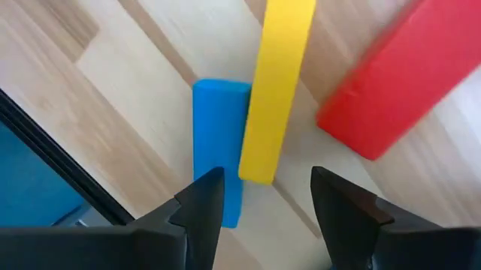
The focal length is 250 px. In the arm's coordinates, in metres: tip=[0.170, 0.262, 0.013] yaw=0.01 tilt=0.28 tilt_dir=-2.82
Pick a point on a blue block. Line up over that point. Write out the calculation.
Blue block: at (218, 142)
Going straight down, the gripper lands at: (272, 162)
Error right in the picture ≈ -0.024 m
Error up in the picture ≈ 0.014 m
Picture right, in the arm's axes = (cos(yaw), sin(yaw)) = (cos(0.01), sin(0.01)) = (1.000, 0.010)
Picture up, in the arm's axes = (-sin(yaw), cos(yaw)) = (-0.010, 1.000)
Move = error right * picture right + error up * picture up = -0.024 * (1.000, 0.010) + 0.014 * (-0.010, 1.000) = (-0.024, 0.014) m
New position = tip + move = (0.170, 0.262) + (-0.024, 0.014) = (0.146, 0.276) m
Length of the move = sqrt((-0.024)^2 + 0.014^2) = 0.028 m
Lined up before the move (within 0.02 m)? 0.028 >= 0.02, so no
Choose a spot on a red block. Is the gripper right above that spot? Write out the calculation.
Red block: at (394, 89)
Going straight down, the gripper lands at: (272, 162)
Error right in the picture ≈ 0.043 m
Error up in the picture ≈ 0.042 m
Picture right, in the arm's axes = (cos(yaw), sin(yaw)) = (cos(0.01), sin(0.01)) = (1.000, 0.010)
Picture up, in the arm's axes = (-sin(yaw), cos(yaw)) = (-0.010, 1.000)
Move = error right * picture right + error up * picture up = 0.043 * (1.000, 0.010) + 0.042 * (-0.010, 1.000) = (0.043, 0.042) m
New position = tip + move = (0.170, 0.262) + (0.043, 0.042) = (0.213, 0.304) m
Length of the move = sqrt(0.043^2 + 0.042^2) = 0.060 m
Lined up (within 0.02 m)? 0.060 >= 0.02, so no
